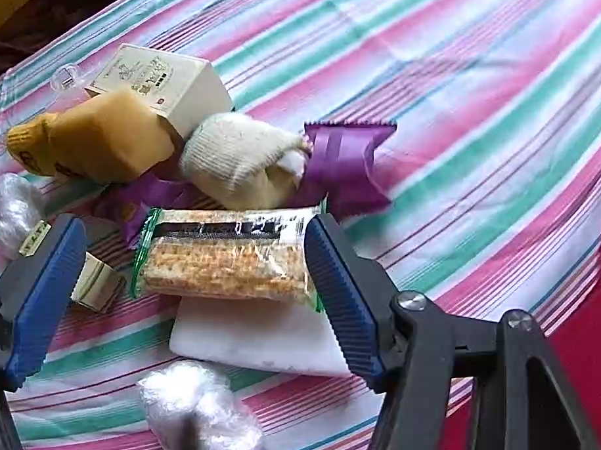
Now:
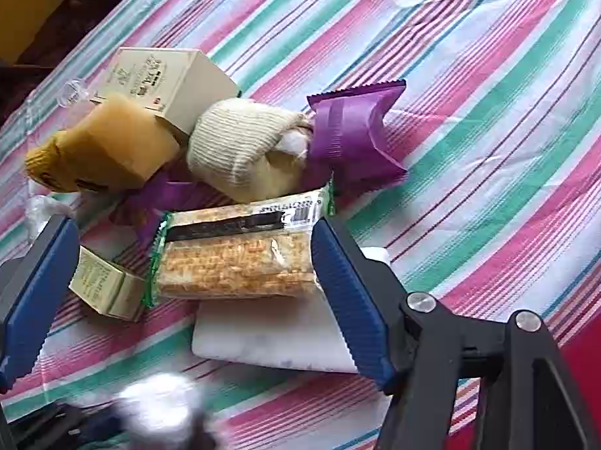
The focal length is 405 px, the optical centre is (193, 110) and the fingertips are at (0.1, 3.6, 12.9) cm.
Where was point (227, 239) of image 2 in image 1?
[221, 241]
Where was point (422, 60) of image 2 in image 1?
[410, 108]
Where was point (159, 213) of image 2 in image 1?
[146, 208]
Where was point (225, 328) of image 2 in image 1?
[208, 326]
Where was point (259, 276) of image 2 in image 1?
[252, 279]
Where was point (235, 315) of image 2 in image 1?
[219, 315]
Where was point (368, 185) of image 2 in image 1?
[355, 210]
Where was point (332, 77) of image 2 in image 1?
[325, 110]
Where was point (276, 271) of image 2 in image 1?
[270, 276]
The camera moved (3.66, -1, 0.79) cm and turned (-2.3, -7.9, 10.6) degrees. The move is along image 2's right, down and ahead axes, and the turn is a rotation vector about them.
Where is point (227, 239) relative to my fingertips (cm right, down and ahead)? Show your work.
In image 1: (221, 241)
Lens distortion: small
Corrected for the turn = (221, 241) rotated by (2.3, 7.9, -10.6) degrees = (300, 214)
Parallax in x = 300 - 227 = 73 px
Pixels from centre = 300 - 193 = 107 px
Depth = (focal length * move right - pixels from centre * move ahead) / parallax = (405 * 3.66 - 107 * 0.79) / 73 = (1482.3 - 84.53) / 73 = 1397.77 / 73 = 19.1 cm
Right of the camera ~ 1.6 cm
Down from the camera ~ 6.4 cm
From the fingertips = (right, down, depth) - fingertips = (1.6, 6.4, 19.1) - (0.1, 3.6, 12.9) = (1.5, 2.8, 6.2) cm
Would closing now pinch that exact spot? no
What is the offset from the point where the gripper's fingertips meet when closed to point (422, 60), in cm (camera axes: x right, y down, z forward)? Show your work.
In image 1: (410, 108)
Lens distortion: noticeable, but triangulation still works here
Corrected for the turn = (410, 108) rotated by (2.3, 7.9, -10.6) degrees = (482, 42)
Parallax in x = 482 - 422 = 60 px
Pixels from centre = 482 - 193 = 289 px
Depth = (focal length * move right - pixels from centre * move ahead) / parallax = (405 * 3.66 - 289 * 0.79) / 60 = (1482.3 - 228.31) / 60 = 1253.99 / 60 = 20.9 cm
Right of the camera ~ 13.4 cm
Down from the camera ~ -2.9 cm
From the fingertips = (right, down, depth) - fingertips = (13.4, -2.9, 20.9) - (0.1, 3.6, 12.9) = (13.3, -6.5, 8.0) cm
Would closing now pinch that exact spot? no
